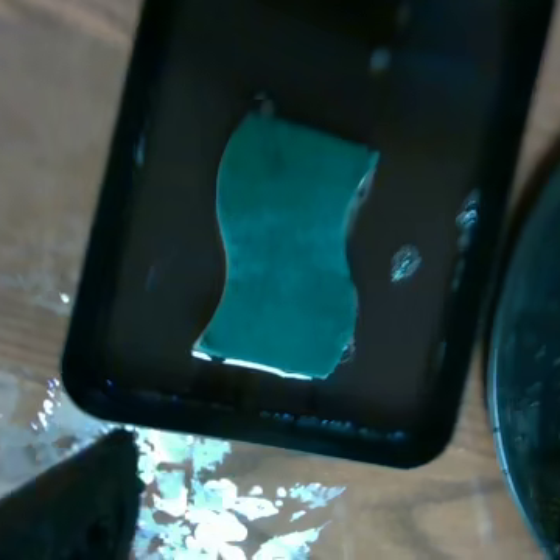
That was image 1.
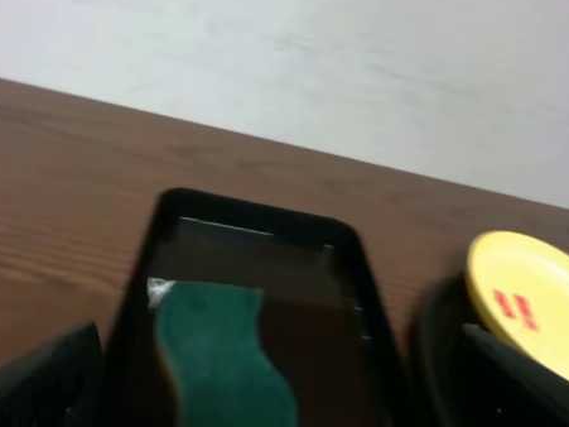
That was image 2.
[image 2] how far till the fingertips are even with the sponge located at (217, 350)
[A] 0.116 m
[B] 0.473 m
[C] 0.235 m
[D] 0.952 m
[A] 0.116 m
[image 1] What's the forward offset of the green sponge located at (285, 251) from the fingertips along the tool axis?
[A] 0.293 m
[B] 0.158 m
[B] 0.158 m
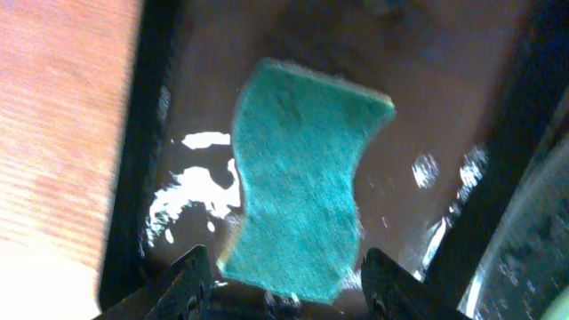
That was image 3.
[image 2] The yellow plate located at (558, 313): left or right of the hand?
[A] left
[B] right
[B] right
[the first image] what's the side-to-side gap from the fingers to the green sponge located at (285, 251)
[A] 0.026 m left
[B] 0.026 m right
[A] 0.026 m left
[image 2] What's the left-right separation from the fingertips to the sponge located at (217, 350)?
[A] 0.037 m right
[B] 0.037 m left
[B] 0.037 m left
